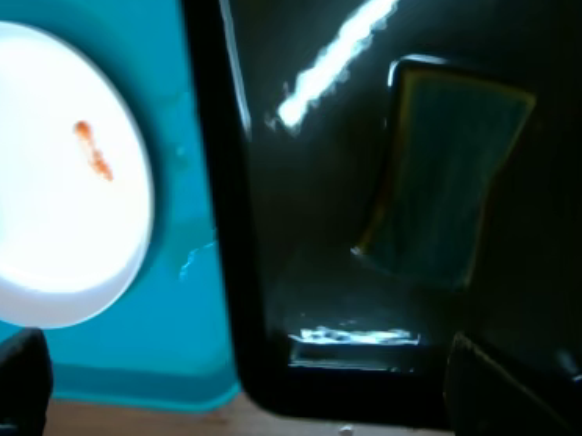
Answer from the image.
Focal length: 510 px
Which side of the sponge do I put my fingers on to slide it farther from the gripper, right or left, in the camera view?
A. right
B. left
B.

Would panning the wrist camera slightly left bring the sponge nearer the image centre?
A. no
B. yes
A.

